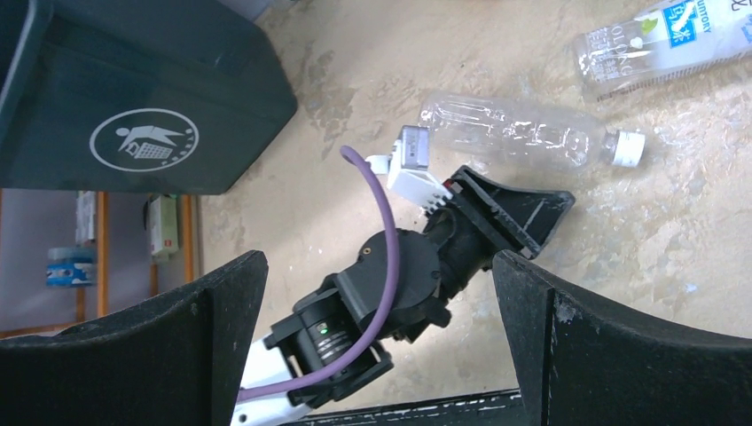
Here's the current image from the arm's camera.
Since the blue label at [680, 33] won't move, the bottle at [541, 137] must go to the right in the image to meet it.
In image terms, the vertical direction the bottle must move to reach the blue label is up.
